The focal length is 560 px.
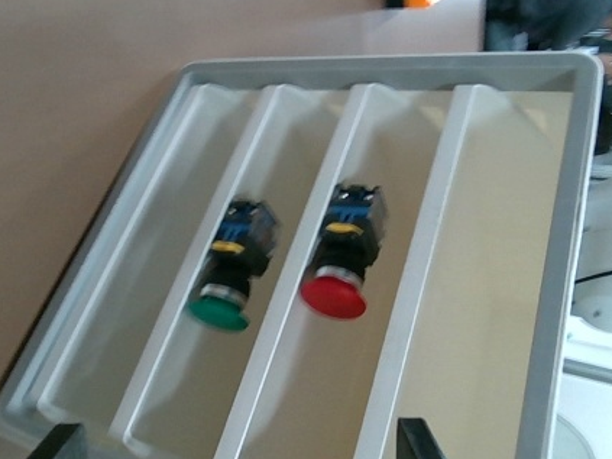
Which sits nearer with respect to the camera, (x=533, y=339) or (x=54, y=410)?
(x=533, y=339)

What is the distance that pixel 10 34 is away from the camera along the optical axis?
0.974 ft

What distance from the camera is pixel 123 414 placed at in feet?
0.962

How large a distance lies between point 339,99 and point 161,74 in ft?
0.440

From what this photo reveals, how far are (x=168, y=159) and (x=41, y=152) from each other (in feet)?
0.305

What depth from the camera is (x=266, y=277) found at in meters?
0.349

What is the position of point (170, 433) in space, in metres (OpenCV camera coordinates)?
(-0.073, 0.109, 0.296)

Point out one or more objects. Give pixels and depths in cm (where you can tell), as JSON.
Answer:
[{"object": "drawer", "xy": [481, 306]}, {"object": "red button", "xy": [339, 262], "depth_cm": 31.7}]

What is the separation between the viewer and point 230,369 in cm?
31.9

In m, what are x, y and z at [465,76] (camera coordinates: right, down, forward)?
(0.094, -0.091, 0.337)

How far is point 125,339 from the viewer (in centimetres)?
35.5

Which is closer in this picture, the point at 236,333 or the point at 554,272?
the point at 554,272

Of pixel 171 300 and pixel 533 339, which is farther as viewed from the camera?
pixel 171 300

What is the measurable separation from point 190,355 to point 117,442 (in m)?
0.060

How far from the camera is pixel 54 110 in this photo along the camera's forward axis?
0.329 meters

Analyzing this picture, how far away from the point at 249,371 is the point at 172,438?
2.31 inches

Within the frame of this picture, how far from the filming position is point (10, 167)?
1.013 feet

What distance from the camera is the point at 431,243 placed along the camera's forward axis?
287 millimetres
